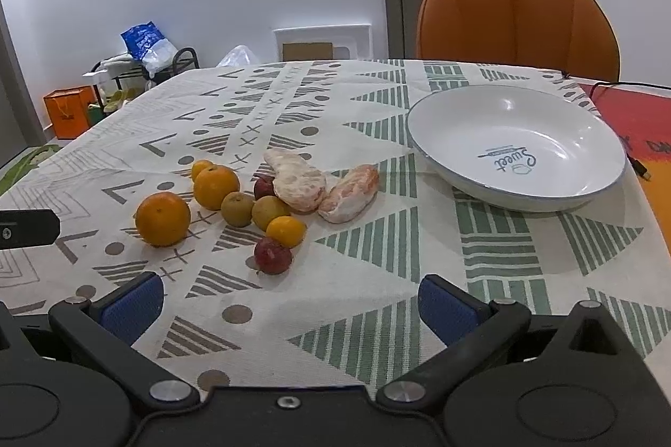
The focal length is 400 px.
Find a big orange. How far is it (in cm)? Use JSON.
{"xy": [163, 217], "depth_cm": 28.6}
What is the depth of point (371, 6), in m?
1.634
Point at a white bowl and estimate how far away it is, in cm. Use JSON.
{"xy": [513, 147], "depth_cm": 33.9}
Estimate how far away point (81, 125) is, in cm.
234.8
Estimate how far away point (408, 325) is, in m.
0.209
